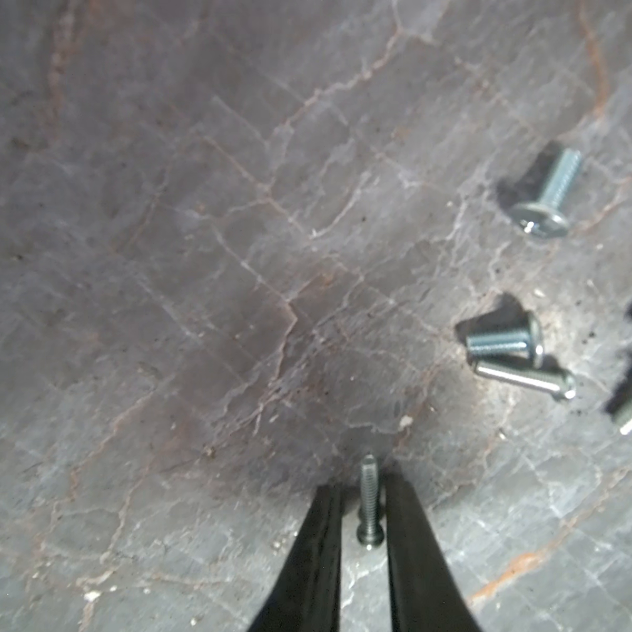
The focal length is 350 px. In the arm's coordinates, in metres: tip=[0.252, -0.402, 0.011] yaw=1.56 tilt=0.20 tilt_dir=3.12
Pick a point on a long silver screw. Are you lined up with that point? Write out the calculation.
Long silver screw: at (369, 532)
Going straight down, the gripper lands at: (358, 507)
Gap right in the picture ≈ 0.003 m
Gap up in the picture ≈ -0.006 m
Picture right, in the arm's axes = (cos(yaw), sin(yaw)) = (cos(1.56), sin(1.56)) = (0.011, 1.000)
Picture up, in the arm's axes = (-sin(yaw), cos(yaw)) = (-1.000, 0.011)
Move = gap right × picture right + gap up × picture up = 0.003 × (0.011, 1.000) + (-0.006) × (-1.000, 0.011) = (0.006, 0.003) m
Goal = tip + move = (0.252, -0.402) + (0.006, 0.003) = (0.258, -0.399) m
Distance to move = √(0.006² + 0.003²) = 0.007 m
Lined up (within 0.02 m)? 0.007 < 0.02, so yes
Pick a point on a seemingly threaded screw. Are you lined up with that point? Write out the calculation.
Seemingly threaded screw: at (555, 383)
Going straight down, the gripper lands at: (358, 507)
Gap right in the picture ≈ 0.045 m
Gap up in the picture ≈ 0.036 m
Picture right, in the arm's axes = (cos(yaw), sin(yaw)) = (cos(1.56), sin(1.56)) = (0.011, 1.000)
Picture up, in the arm's axes = (-sin(yaw), cos(yaw)) = (-1.000, 0.011)
Move = gap right × picture right + gap up × picture up = 0.045 × (0.011, 1.000) + 0.036 × (-1.000, 0.011) = (-0.036, 0.045) m
Goal = tip + move = (0.252, -0.402) + (-0.036, 0.045) = (0.216, -0.357) m
Distance to move = √((-0.036)² + 0.045²) = 0.058 m
Lined up (within 0.02 m)? 0.058 ≥ 0.02, so no
